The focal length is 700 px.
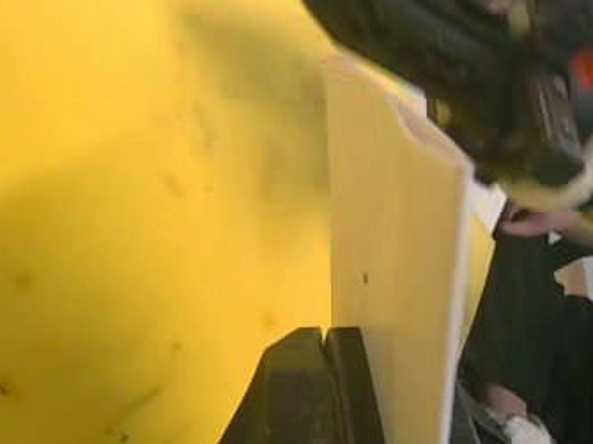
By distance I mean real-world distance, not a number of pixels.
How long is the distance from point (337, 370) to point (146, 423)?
0.09 metres

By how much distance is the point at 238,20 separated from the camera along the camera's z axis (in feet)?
0.93

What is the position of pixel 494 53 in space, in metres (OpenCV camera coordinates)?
(0.060, -0.050, 0.218)

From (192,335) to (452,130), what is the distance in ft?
0.39

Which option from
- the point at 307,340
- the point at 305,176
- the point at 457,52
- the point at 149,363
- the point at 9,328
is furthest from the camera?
the point at 305,176

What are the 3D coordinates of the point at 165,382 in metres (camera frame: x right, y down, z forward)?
(-0.031, 0.038, 0.159)

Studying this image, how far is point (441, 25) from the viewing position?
214mm

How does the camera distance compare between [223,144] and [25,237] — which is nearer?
[25,237]

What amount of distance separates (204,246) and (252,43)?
115mm

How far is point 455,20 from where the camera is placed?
21.7 centimetres

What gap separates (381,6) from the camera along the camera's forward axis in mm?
211

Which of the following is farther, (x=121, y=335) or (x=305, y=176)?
(x=305, y=176)

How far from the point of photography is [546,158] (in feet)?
0.63

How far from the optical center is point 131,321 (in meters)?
0.16

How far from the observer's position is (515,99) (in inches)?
8.48

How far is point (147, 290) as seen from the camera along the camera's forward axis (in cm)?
17.0

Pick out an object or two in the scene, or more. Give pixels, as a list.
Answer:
- box (400, 299)
